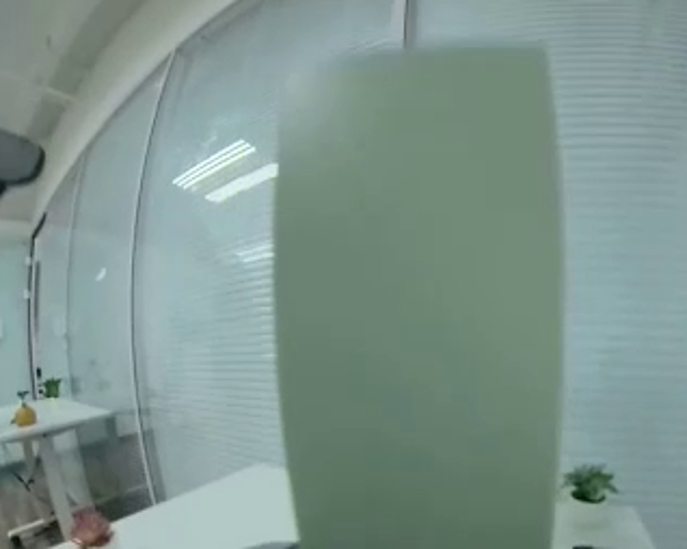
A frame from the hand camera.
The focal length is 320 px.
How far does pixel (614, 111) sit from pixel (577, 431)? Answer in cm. 56.0 centimeters
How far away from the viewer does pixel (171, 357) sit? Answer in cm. Looks like 100.6 centimeters.
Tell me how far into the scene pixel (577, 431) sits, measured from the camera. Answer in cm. Its depth is about 37.5 centimeters.
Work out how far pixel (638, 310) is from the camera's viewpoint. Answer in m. I'd estimate 0.369 meters.
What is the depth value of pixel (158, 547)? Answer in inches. Depth: 12.2 inches.
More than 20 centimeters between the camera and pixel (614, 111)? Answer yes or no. yes
